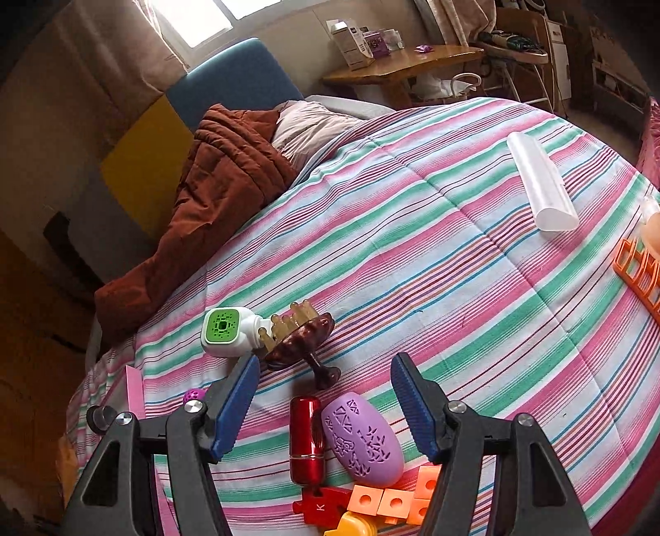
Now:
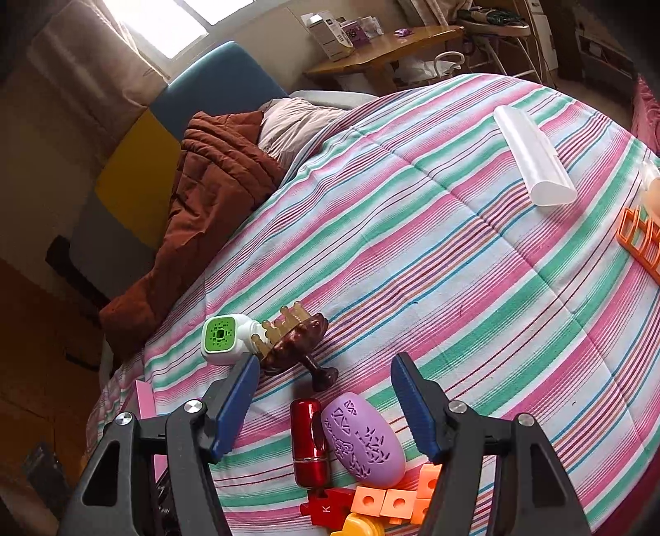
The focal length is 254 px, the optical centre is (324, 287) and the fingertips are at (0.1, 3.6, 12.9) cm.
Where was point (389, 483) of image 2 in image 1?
[387, 483]
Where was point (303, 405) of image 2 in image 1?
[304, 402]
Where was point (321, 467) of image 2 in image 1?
[318, 465]
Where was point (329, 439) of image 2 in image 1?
[329, 437]
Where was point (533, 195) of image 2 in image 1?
[538, 220]
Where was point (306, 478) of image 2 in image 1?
[302, 476]
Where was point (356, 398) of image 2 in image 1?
[358, 398]
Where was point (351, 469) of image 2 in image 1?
[350, 468]
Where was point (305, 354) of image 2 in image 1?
[310, 352]
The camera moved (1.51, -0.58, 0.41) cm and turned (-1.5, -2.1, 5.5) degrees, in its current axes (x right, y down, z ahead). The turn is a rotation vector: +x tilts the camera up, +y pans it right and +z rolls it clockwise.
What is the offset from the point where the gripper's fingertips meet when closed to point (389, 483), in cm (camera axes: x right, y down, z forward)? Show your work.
In image 1: (387, 483)
Lens distortion: too large to triangulate
Estimated depth ≈ 11.5 cm
Right of the camera ≈ 3.9 cm
Down from the camera ≈ 11.8 cm
Offset = (right, down, depth) - fingertips = (3.9, 11.8, 11.5) - (0.1, 3.6, 12.9) = (3.8, 8.2, -1.4) cm
Is that point where the fingertips would close? no
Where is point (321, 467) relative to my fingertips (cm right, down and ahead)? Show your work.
In image 1: (318, 465)
Lens distortion: too large to triangulate
Estimated depth ≈ 14.3 cm
Right of the camera ≈ -0.2 cm
Down from the camera ≈ 12.4 cm
Offset = (right, down, depth) - fingertips = (-0.2, 12.4, 14.3) - (0.1, 3.6, 12.9) = (-0.3, 8.8, 1.4) cm
Is that point where the fingertips would close? no
